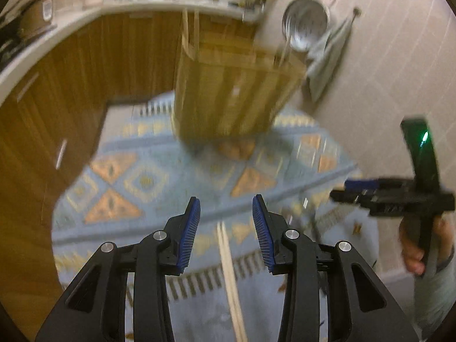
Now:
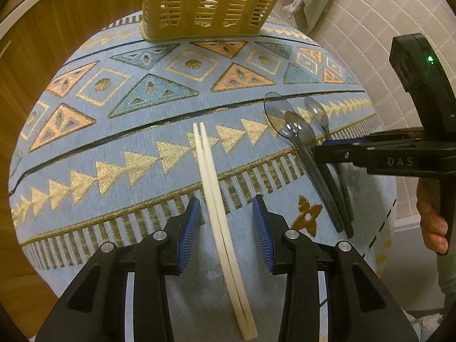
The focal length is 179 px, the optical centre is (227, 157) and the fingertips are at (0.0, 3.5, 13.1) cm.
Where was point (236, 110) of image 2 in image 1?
[246, 211]
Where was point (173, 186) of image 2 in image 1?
[202, 264]
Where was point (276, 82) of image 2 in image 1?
[278, 182]
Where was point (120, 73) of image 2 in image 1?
[160, 173]
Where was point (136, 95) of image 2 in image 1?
[174, 197]
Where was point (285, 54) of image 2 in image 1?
[288, 151]
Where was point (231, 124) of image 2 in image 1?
[243, 222]
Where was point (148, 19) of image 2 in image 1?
[181, 122]
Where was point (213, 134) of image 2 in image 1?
[230, 230]
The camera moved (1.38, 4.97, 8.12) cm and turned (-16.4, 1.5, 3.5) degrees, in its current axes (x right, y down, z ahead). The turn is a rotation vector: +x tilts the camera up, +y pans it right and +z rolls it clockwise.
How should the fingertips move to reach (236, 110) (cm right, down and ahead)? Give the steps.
Same point in image 1: (246, 211)
Lens distortion: too large to triangulate
Depth by eye ≈ 17.3 cm
Right of the camera ≈ 0.8 cm
Down from the camera ≈ -4.7 cm
Offset = (right, down, depth) − fingertips = (0.8, -4.7, 17.3) − (0.0, 3.5, 13.1) = (0.8, -8.2, 4.2) cm
If I closed now, would that point be between the fingertips? no
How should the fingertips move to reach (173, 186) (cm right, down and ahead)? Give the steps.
Same point in image 1: (202, 264)
Lens distortion: noticeable, but triangulation still works here
Without the rotation = (202, 264) rotated by (16.4, -1.5, -3.5) degrees = (205, 205)
Shift in x = 205 − 173 = 32 px
Pixels from centre = 205 − 227 = -22 px
Depth = (focal length × move right − pixels from centre × move ahead) ÷ shift = (179 × 1.38 − (-22) × 8.12) ÷ 32 = (247.02 − (-178.64)) ÷ 32 = 425.66 ÷ 32 = 13.3 cm
Right of the camera ≈ -4.2 cm
Down from the camera ≈ 2.2 cm
Offset = (right, down, depth) − fingertips = (-4.2, 2.2, 13.3) − (0.0, 3.5, 13.1) = (-4.2, -1.3, 0.2) cm
If I closed now, would that point be between the fingertips? maybe
